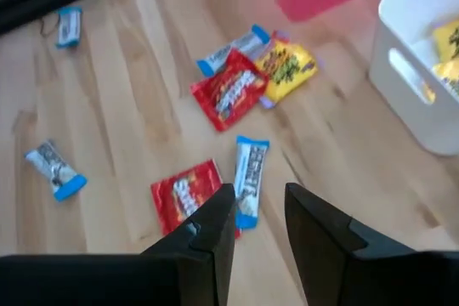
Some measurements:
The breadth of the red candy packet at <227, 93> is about 7.6cm.
